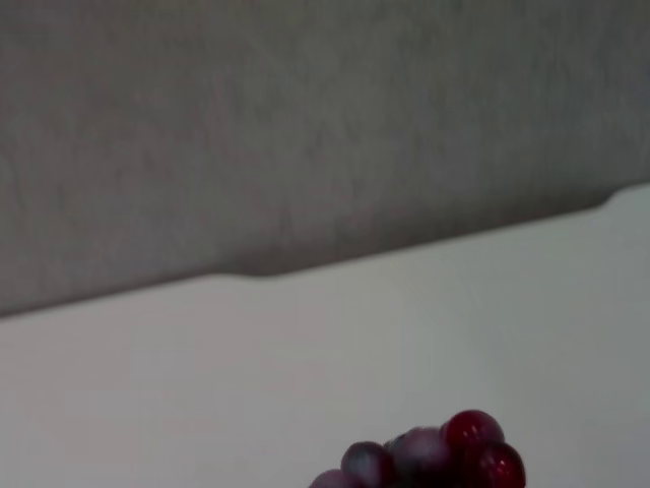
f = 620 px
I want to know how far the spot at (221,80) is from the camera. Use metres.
0.461m.
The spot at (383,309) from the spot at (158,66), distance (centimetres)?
24.3cm.
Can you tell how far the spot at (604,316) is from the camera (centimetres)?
44.3cm.
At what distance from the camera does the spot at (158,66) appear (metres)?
0.447m.
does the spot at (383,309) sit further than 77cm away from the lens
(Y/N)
N.
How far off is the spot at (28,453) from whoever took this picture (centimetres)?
37.8cm.
